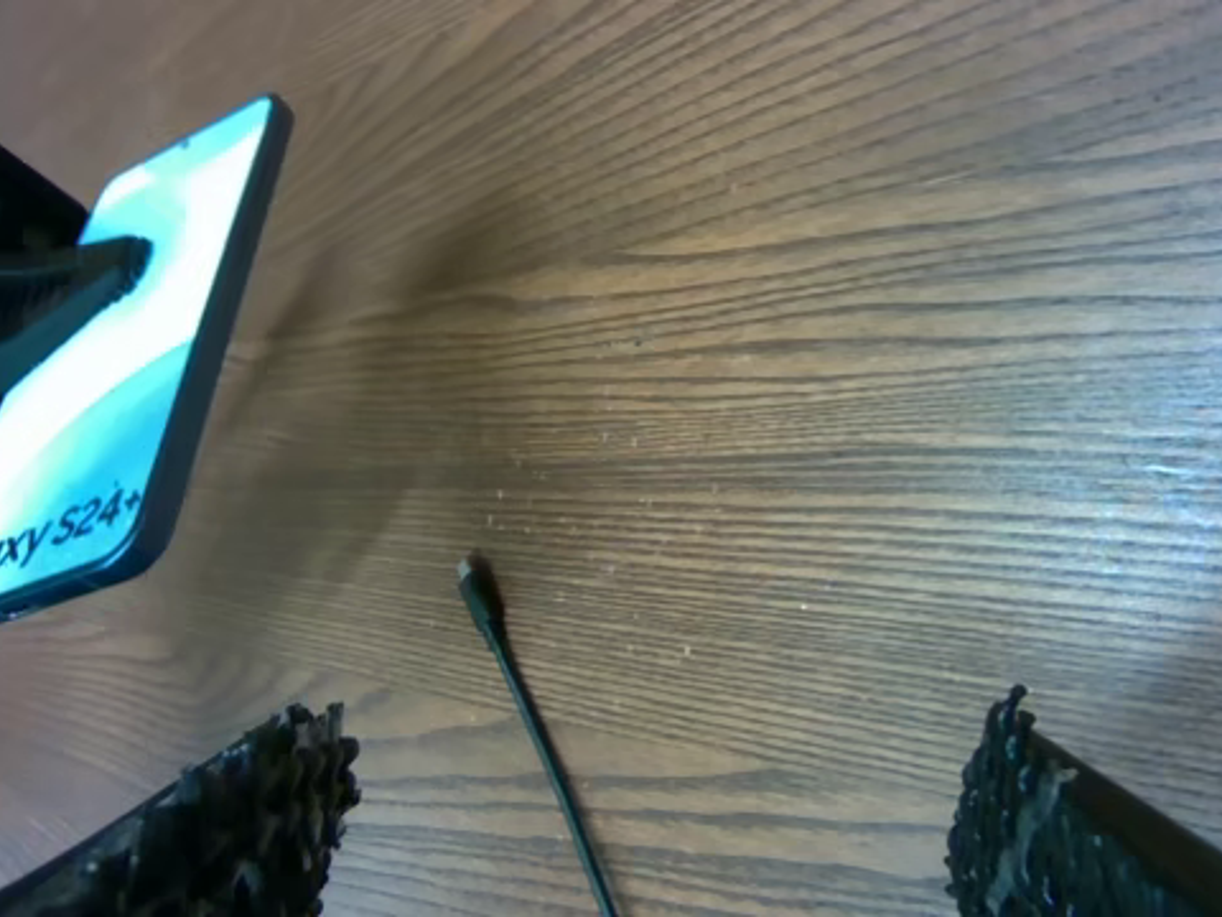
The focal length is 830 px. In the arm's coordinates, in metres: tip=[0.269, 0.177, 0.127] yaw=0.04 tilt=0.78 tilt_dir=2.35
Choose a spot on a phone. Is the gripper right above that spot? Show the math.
Phone: pixel (59, 520)
Where the gripper would land: (974, 649)
Error right in the image ≈ -0.146 m
Error up in the image ≈ 0.029 m
Image right, in the arm's axes = (cos(yaw), sin(yaw)) = (cos(0.04), sin(0.04)) = (0.999, 0.040)
Image up, in the arm's axes = (-sin(yaw), cos(yaw)) = (-0.040, 0.999)
Move = error right × image right + error up × image up = -0.146 × (0.999, 0.040) + 0.029 × (-0.040, 0.999) = (-0.147, 0.023) m
Target = tip + move = (0.269, 0.177) + (-0.147, 0.023) = (0.122, 0.200) m
Distance to move = √((-0.147)² + 0.023²) = 0.149 m
Lined up (within 0.02 m)? 0.149 ≥ 0.02, so no
